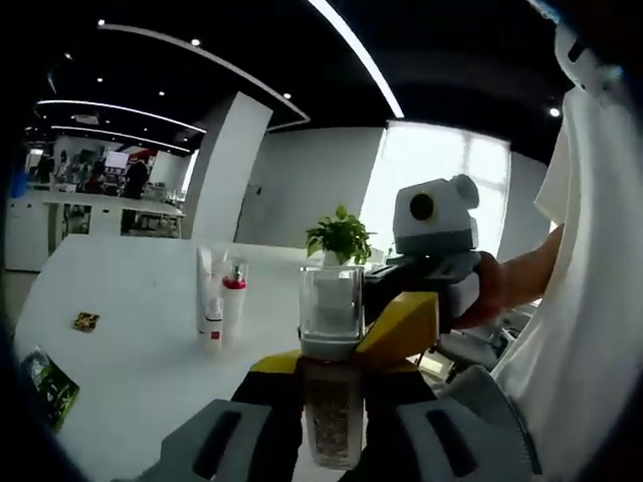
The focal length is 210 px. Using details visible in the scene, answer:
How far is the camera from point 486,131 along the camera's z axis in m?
1.854

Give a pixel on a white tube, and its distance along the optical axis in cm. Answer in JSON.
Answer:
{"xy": [213, 303], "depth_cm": 29.0}

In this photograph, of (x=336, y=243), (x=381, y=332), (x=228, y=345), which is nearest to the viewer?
(x=381, y=332)

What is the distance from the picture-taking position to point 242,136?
2323 millimetres

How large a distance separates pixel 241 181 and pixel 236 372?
280.7 centimetres

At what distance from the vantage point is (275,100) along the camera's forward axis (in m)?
2.415

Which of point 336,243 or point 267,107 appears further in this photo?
point 267,107

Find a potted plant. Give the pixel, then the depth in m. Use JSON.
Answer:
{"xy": [340, 239], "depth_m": 1.116}

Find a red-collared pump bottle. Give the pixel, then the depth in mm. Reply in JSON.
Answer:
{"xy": [233, 301], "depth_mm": 338}

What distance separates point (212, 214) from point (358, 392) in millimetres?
2828

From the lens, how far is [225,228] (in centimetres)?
262.4

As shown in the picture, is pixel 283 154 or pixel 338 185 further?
pixel 283 154

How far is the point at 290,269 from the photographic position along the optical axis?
101.6 cm

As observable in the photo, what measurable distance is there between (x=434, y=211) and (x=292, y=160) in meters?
3.340

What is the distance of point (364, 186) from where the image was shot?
8.462ft

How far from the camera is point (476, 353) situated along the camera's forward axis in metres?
1.032

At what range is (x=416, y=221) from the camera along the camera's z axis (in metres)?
0.180

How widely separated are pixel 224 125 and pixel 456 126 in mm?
2959

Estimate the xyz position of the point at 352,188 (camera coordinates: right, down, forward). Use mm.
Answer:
(269, -854, 2648)

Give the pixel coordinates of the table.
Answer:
(142, 392)

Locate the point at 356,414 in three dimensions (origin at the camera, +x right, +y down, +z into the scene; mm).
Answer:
(12, 78, 82)
